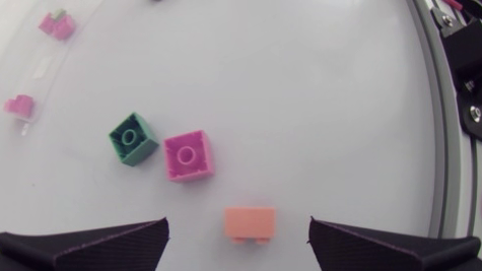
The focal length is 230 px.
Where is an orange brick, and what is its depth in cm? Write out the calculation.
Location: (251, 223)
Edge pixels: (223, 225), (275, 225)
Size in the image = 275 - 223 = 52 px
Real size ≈ 3.2 cm
Distance = focal length · real size / size in the image = 230 · 3.2 / 52 = 14.2 cm
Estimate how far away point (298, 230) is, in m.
0.16
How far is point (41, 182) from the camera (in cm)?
20.4
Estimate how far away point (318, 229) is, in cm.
9.6
